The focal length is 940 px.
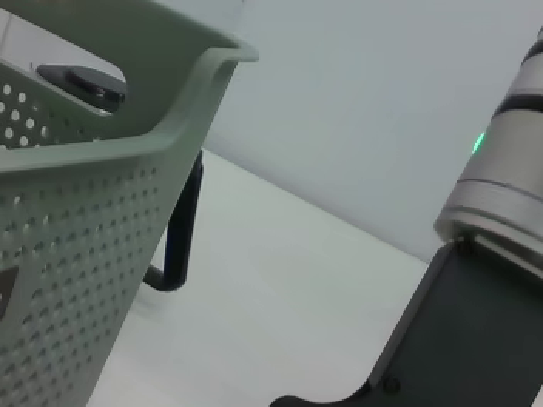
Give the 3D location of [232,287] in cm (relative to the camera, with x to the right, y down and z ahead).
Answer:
(-2.8, 6.0, 67.4)

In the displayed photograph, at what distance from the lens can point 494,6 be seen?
0.89 m

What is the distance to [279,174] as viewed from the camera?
100.1 cm

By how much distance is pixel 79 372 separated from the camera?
39.6cm

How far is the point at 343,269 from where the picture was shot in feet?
2.68

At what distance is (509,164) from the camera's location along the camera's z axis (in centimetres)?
32.2

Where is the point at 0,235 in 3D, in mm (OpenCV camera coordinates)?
(-82, 10, 281)

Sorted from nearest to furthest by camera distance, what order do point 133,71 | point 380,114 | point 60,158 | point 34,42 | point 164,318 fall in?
point 60,158
point 133,71
point 164,318
point 34,42
point 380,114

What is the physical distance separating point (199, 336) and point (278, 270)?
17.7 cm

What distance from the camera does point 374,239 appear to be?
948 mm

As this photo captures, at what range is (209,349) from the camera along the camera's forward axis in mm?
567

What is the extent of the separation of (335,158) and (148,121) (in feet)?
1.77

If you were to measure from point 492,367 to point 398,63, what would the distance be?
25.66 inches

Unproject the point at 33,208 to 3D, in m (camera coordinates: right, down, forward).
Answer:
(-0.074, 0.002, 0.289)

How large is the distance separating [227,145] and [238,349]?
1.520 feet

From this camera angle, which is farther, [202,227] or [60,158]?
[202,227]

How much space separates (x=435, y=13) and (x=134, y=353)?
1.722 ft

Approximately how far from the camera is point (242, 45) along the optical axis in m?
0.41

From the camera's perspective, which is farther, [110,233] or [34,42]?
[34,42]

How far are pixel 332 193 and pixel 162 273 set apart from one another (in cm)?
42.2

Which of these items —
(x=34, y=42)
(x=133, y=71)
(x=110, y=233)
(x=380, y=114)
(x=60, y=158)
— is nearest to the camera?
(x=60, y=158)

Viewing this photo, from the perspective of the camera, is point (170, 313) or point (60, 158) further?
point (170, 313)

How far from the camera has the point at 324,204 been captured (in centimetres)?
98.5
